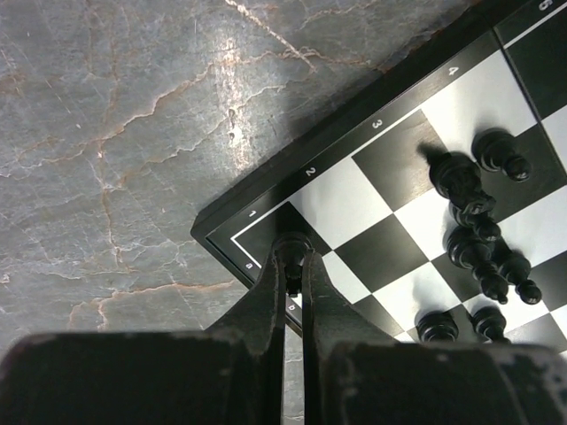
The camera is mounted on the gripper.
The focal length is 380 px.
From the lens, the spot at pixel (170, 252) is about 0.199 meters away.
From the lens, the spot at pixel (132, 30) is about 0.149 meters away.
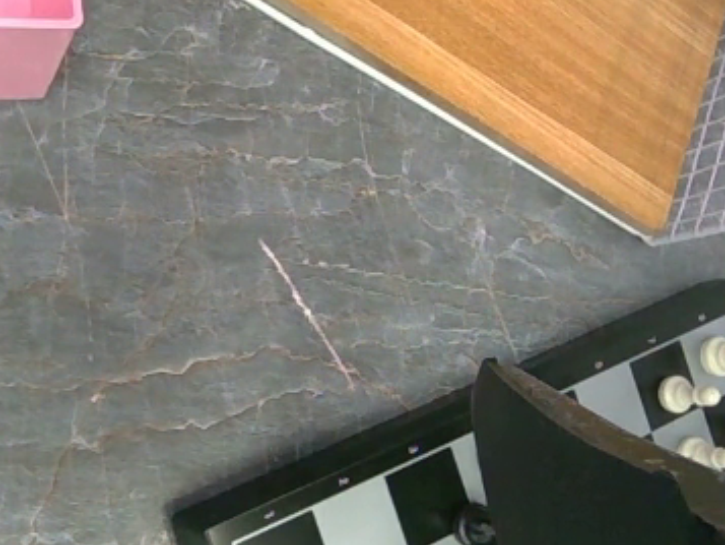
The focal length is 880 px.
From the lens, the spot at pixel (139, 426) is about 0.308 meters away.
From the lens, the spot at pixel (411, 446) is about 0.342 meters away.
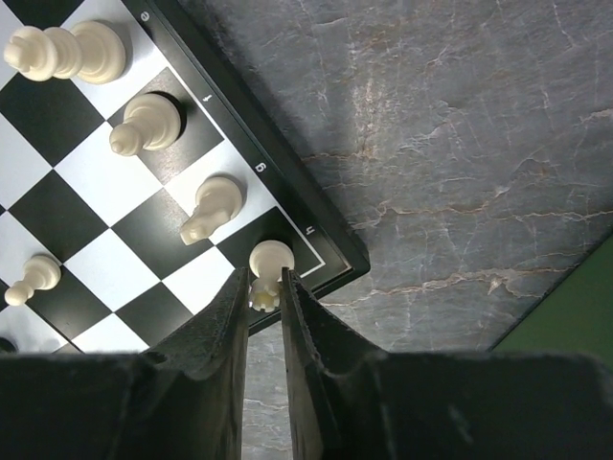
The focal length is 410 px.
From the lens, the spot at pixel (349, 207) is about 0.178 meters away.
From the lens, the spot at pixel (308, 164) is about 0.170 meters away.
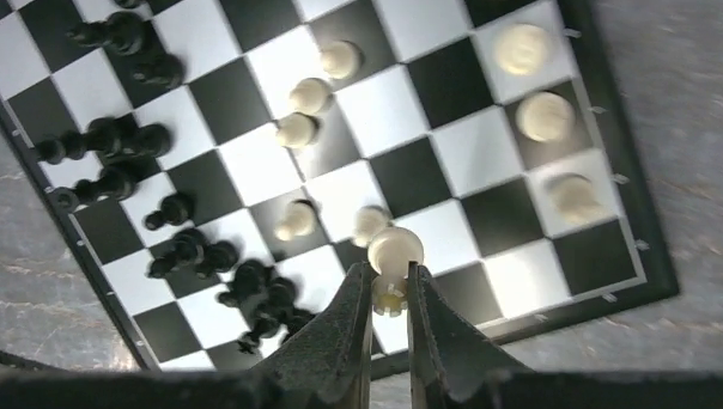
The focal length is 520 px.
From the lens, the spot at pixel (556, 237) is about 0.223 meters away.
From the lens, the spot at pixel (577, 300) is about 0.229 meters away.
